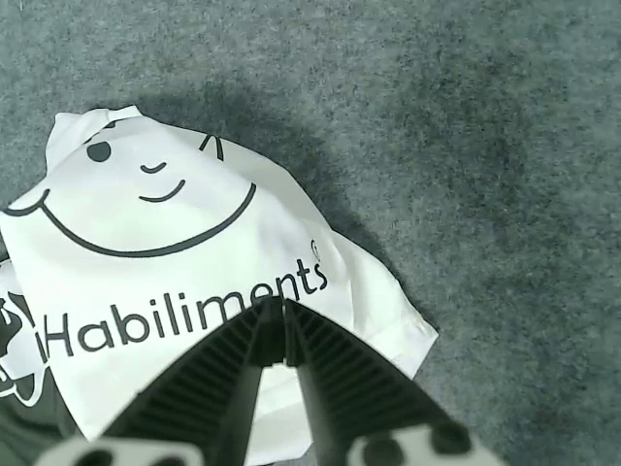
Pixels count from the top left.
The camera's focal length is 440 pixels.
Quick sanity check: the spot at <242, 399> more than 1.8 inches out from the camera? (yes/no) yes
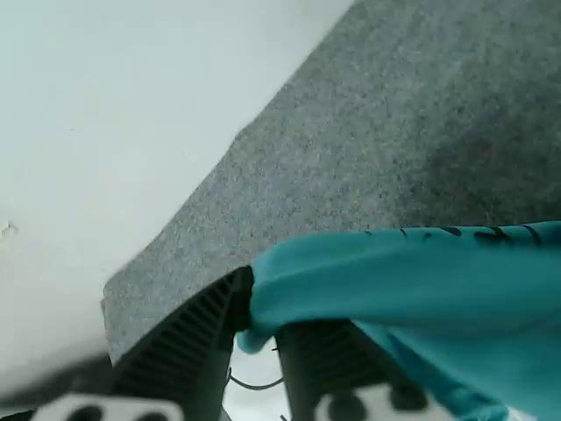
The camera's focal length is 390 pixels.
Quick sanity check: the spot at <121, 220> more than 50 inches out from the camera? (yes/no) no
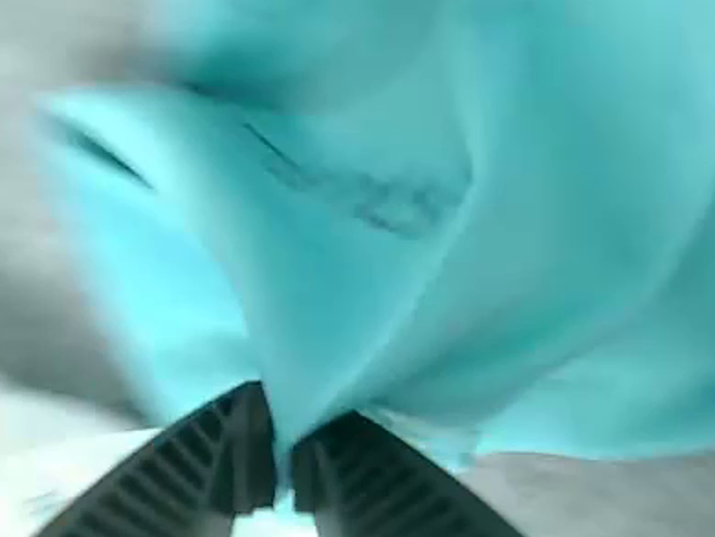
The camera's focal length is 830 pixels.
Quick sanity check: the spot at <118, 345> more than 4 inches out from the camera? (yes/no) yes
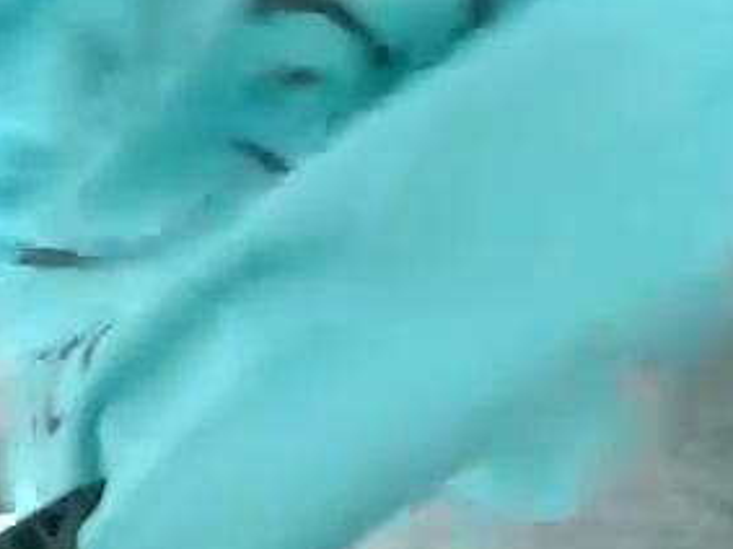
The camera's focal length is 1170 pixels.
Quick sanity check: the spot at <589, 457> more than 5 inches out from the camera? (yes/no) yes
